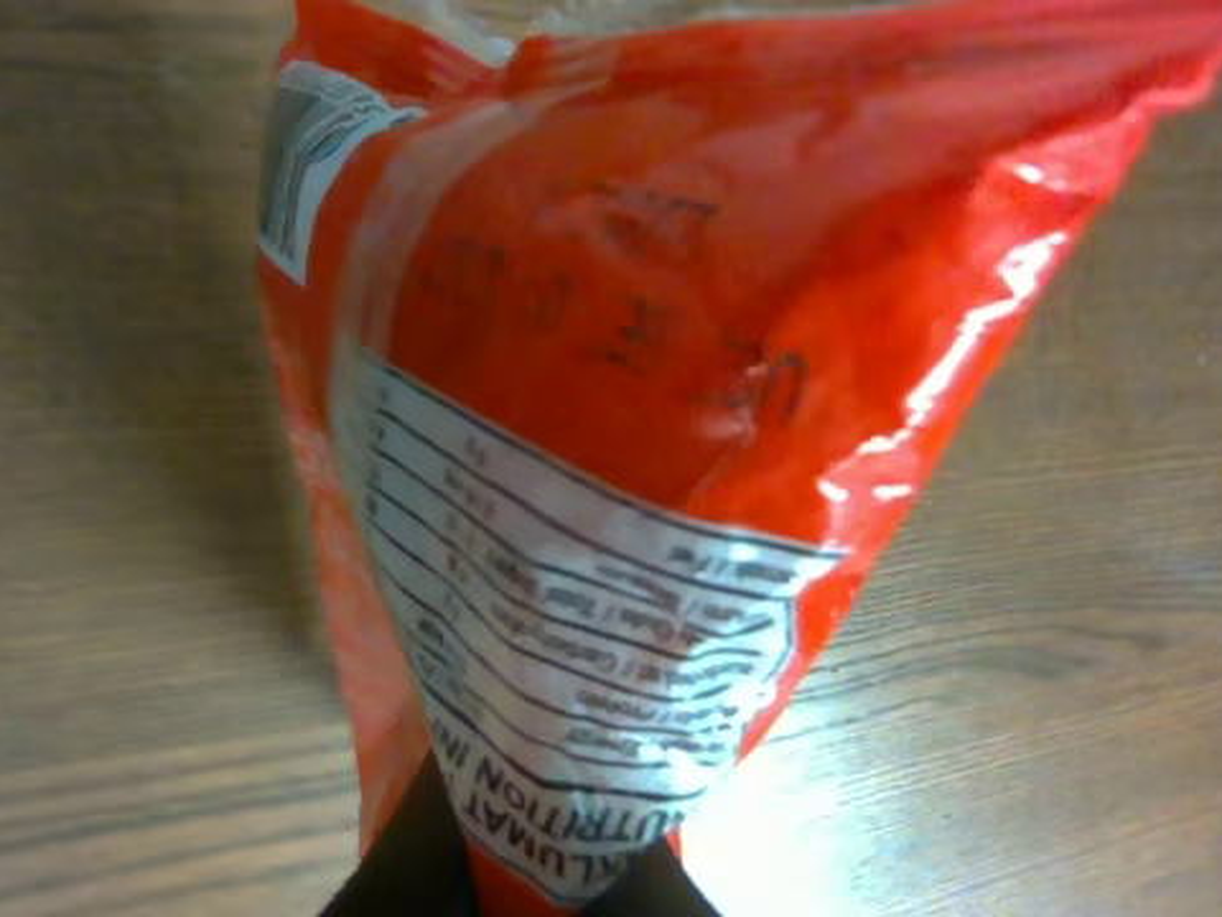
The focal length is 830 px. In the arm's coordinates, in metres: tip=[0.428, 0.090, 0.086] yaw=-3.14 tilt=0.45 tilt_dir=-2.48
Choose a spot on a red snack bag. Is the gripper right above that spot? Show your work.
Red snack bag: at (584, 594)
Where the gripper would land: (366, 550)
Gap right in the picture ≈ -0.006 m (measured in the arm's xy plane; from this camera angle, the point appears right of the landing spot)
Gap up in the picture ≈ 0.030 m (measured in the arm's xy plane; from this camera angle, the point appears below the landing spot)
Picture right, in the arm's axes = (cos(yaw), sin(yaw)) = (cos(-3.14), sin(-3.14)) = (-1.000, -0.002)
Picture up, in the arm's axes = (-sin(yaw), cos(yaw)) = (0.002, -1.000)
Move = gap right × picture right + gap up × picture up = -0.006 × (-1.000, -0.002) + 0.030 × (0.002, -1.000) = (0.006, -0.030) m
New position = tip + move = (0.428, 0.090) + (0.006, -0.030) = (0.434, 0.060) m
Length of the move = √(0.006² + (-0.030)²) = 0.031 m
Lined up (within 0.02 m)? 0.031 ≥ 0.02, so no
